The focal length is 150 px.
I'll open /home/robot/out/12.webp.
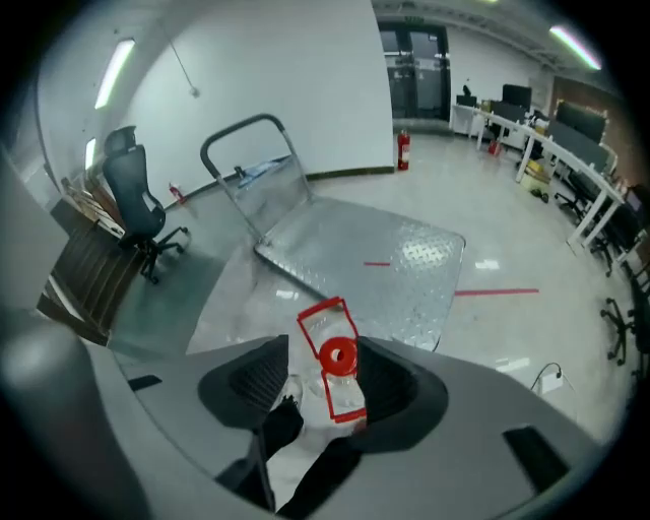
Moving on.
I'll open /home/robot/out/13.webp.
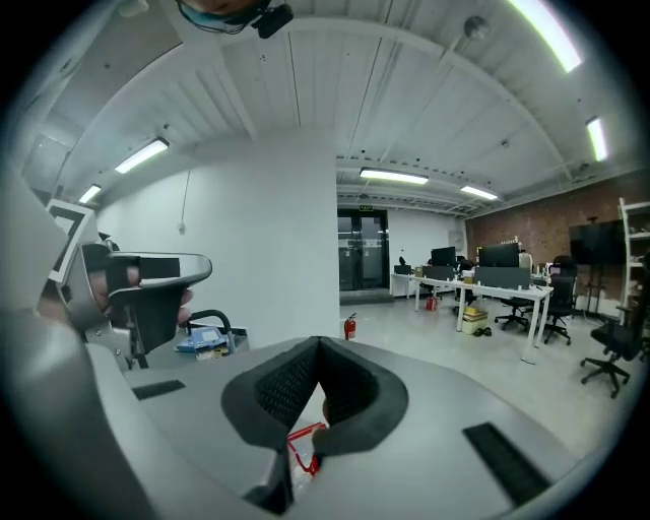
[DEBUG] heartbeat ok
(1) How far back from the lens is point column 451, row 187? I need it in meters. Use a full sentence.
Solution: Relative to the camera, point column 451, row 187 sits at a depth of 2.640 m.
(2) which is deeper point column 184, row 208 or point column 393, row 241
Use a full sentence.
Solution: Between point column 184, row 208 and point column 393, row 241, the more distant from the lens is point column 393, row 241.
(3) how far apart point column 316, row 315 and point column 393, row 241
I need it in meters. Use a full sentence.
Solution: The Euclidean distance from point column 316, row 315 to point column 393, row 241 measures 3.030 m.
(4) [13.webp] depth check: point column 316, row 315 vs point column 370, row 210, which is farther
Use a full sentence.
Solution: Comparing how far point column 316, row 315 and point column 370, row 210 are from the camera, the farther is point column 370, row 210.
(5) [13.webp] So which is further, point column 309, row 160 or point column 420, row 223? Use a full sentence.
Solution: When point column 309, row 160 and point column 420, row 223 are compared by camera distance, the farther is point column 420, row 223.
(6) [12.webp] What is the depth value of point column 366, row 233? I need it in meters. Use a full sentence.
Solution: Point column 366, row 233 appears at a camera distance of 0.769 m.
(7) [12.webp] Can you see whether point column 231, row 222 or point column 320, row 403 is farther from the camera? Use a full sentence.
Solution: Of point column 231, row 222 and point column 320, row 403, the camera is farther from point column 231, row 222.
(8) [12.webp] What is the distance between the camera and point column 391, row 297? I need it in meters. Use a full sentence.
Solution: The depth at point column 391, row 297 is 0.548 m.
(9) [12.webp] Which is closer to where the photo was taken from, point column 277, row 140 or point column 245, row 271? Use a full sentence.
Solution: Out of point column 277, row 140 and point column 245, row 271, closest to the camera is point column 245, row 271.
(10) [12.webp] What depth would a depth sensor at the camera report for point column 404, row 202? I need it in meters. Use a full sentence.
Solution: The picture puts point column 404, row 202 at a depth of 1.126 m.
